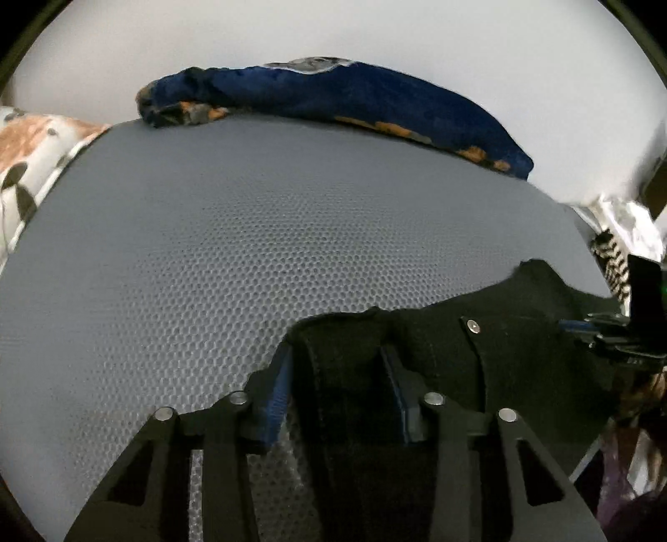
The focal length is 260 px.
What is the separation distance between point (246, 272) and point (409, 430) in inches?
6.10

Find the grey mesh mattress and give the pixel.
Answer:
(250, 250)

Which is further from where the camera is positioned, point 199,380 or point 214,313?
point 214,313

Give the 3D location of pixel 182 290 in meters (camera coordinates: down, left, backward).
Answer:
(0.006, 0.109, -0.162)

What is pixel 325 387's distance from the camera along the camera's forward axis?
0.107 metres

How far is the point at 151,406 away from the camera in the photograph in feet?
0.377

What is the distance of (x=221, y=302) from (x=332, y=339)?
9.0 centimetres

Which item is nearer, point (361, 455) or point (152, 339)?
point (361, 455)

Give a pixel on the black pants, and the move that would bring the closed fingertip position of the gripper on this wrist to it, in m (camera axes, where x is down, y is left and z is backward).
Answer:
[438,363], offset (0.009, -0.057, 0.003)

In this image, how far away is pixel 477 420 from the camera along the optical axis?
68 mm

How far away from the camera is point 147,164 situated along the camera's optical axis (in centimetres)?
22.6

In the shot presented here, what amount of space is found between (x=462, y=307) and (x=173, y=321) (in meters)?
0.200

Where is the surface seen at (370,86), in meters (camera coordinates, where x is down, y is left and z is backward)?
(-0.295, -0.054, -0.304)

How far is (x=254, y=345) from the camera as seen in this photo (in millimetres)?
155

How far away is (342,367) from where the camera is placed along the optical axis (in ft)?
0.365

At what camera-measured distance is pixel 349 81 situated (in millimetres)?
294

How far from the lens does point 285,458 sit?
0.117m

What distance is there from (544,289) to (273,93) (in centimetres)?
43.6

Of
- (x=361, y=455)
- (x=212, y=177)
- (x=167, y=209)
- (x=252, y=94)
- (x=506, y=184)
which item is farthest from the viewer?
(x=506, y=184)
